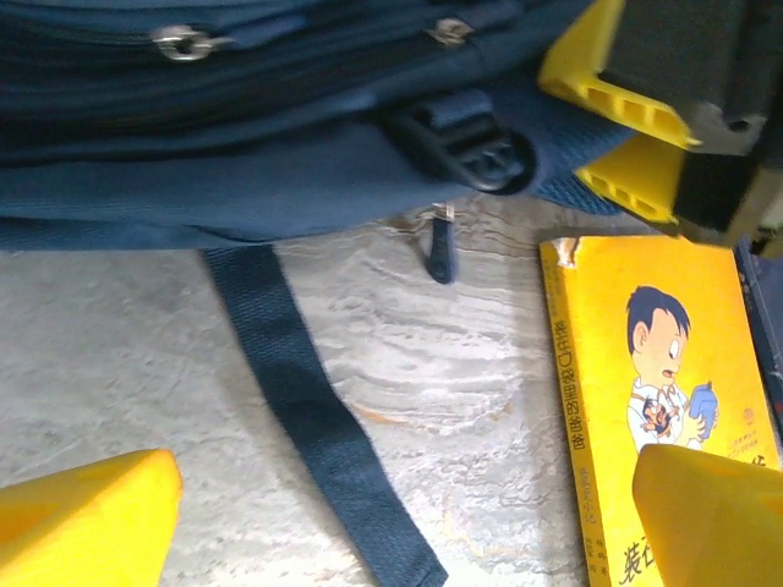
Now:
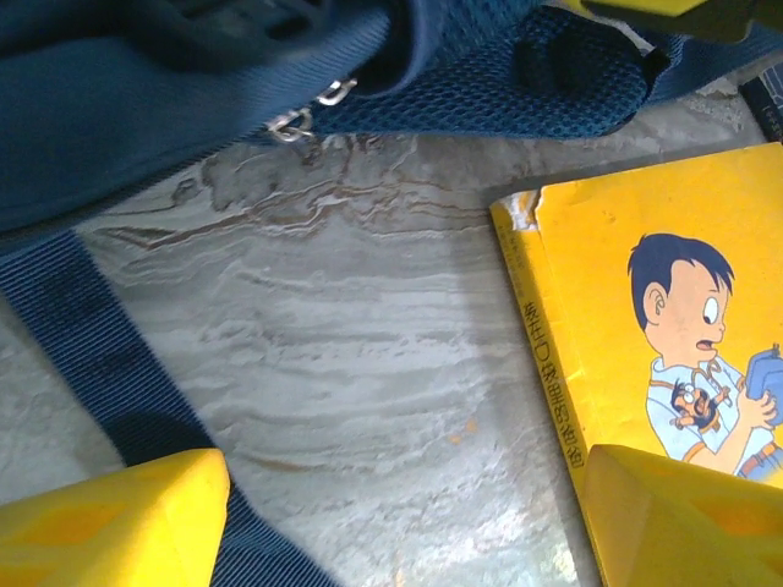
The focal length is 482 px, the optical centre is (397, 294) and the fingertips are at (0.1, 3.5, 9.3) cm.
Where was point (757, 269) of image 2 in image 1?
[704, 325]
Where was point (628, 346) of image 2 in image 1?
[620, 365]
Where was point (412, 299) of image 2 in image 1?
[478, 303]
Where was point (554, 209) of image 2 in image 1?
[586, 255]
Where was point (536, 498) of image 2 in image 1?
[543, 470]
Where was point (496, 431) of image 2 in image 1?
[523, 415]
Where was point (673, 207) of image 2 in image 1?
[658, 269]
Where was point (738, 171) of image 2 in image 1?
[699, 251]
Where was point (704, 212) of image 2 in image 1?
[676, 276]
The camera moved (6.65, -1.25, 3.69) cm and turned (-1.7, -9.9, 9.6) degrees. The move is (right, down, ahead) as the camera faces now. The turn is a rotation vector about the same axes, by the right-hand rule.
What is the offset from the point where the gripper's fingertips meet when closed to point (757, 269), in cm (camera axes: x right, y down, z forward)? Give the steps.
In image 1: (704, 325)
Lens distortion: small
Corrected for the turn = (704, 325) rotated by (1.7, 9.9, -9.6) degrees = (837, 247)
Disparity in x = 837 − 757 = 80 px
Pixels from centre = 837 − 397 = 440 px
Depth = (focal length × move right − pixels from centre × move ahead) ÷ disparity = (482 × 6.65 − 440 × 3.69) ÷ 80 = (3205.3 − 1623.6) ÷ 80 = 1581.7 ÷ 80 = 19.8 cm
Right of the camera ≈ 15.0 cm
Down from the camera ≈ -1.0 cm
From the fingertips = (right, down, depth) − fingertips = (15.0, -1.0, 19.8) − (0.1, 3.5, 9.3) = (14.9, -4.5, 10.5) cm
Between the fingers? no
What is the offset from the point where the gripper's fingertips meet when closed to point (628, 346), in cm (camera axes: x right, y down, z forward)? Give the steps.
In image 1: (620, 365)
Lens distortion: small
Corrected for the turn = (620, 365) rotated by (1.7, 9.9, -9.6) degrees = (739, 308)
Disparity in x = 739 − 628 = 111 px
Pixels from centre = 739 − 397 = 342 px
Depth = (focal length × move right − pixels from centre × move ahead) ÷ disparity = (482 × 6.65 − 342 × 3.69) ÷ 111 = (3205.3 − 1261.98) ÷ 111 = 1943.32 ÷ 111 = 17.5 cm
Right of the camera = (x − centre x) × depth ÷ focal length = (628 − 397) × 17.5 ÷ 482 = 8.4 cm
Down from the camera = (y − centre y) × depth ÷ focal length = (346 − 294) × 17.5 ÷ 482 = 1.9 cm
From the fingertips = (right, down, depth) − fingertips = (8.4, 1.9, 17.5) − (0.1, 3.5, 9.3) = (8.3, -1.6, 8.2) cm
Between the fingers? no
